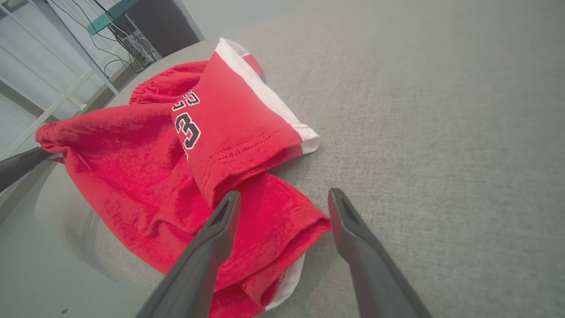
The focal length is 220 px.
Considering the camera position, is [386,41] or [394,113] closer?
[394,113]

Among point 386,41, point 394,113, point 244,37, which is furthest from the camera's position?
point 244,37

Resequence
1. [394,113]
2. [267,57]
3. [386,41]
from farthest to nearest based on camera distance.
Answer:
1. [267,57]
2. [386,41]
3. [394,113]

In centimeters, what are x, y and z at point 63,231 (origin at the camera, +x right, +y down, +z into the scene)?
(-30.0, 7.5, 28.9)

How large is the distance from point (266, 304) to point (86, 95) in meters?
2.453

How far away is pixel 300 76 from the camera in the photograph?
0.209 meters

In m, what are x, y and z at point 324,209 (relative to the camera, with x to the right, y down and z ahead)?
(0.025, 0.019, 0.130)

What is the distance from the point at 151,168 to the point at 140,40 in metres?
1.435

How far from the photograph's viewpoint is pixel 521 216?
8.9 cm

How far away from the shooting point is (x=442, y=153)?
11.6 centimetres

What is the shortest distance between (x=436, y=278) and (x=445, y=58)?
0.147m

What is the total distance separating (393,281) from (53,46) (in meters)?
2.569

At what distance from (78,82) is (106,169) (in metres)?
2.272

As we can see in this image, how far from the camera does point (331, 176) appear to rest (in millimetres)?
138

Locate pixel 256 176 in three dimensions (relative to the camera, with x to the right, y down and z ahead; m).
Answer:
(-0.017, 0.000, 0.143)

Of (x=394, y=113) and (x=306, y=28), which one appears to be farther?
(x=306, y=28)

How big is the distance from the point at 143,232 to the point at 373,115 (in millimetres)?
186

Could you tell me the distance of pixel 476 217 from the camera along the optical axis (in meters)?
0.097

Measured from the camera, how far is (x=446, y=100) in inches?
5.16

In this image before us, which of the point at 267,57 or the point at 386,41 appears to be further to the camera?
the point at 267,57

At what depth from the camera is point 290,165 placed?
6.16 inches

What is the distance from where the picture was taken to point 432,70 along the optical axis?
14.8cm

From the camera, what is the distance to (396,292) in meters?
0.059
